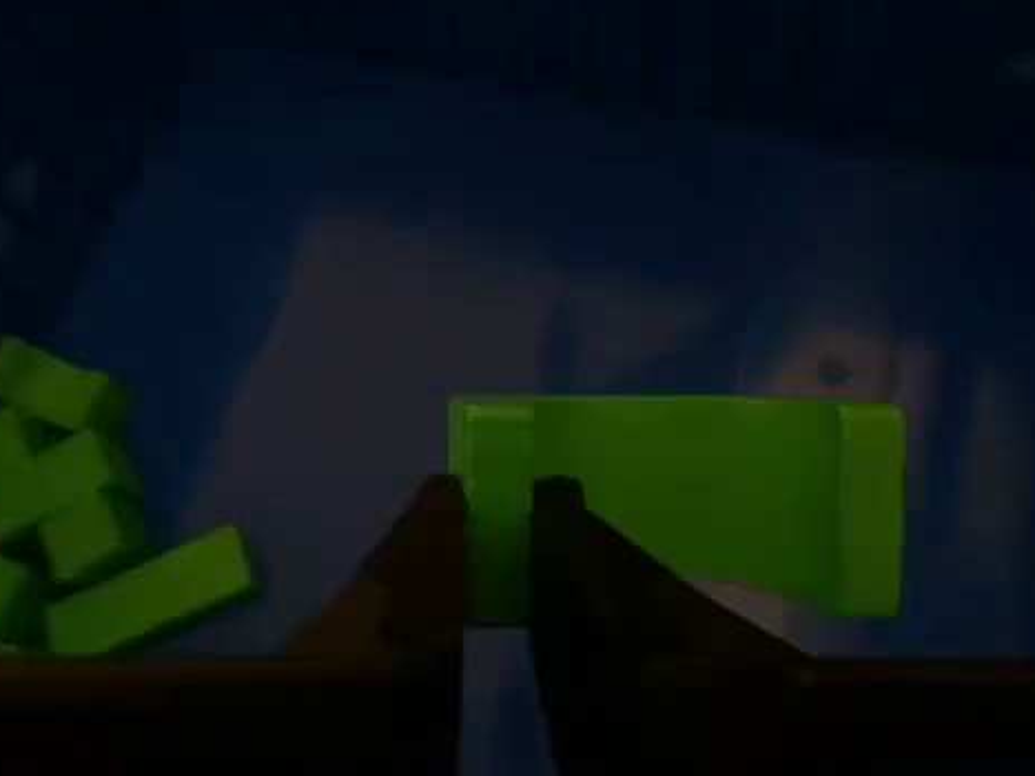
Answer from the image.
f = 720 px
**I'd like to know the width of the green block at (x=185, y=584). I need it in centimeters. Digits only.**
2.8

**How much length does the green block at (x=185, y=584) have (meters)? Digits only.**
0.086

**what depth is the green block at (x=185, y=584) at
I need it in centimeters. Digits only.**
29.1

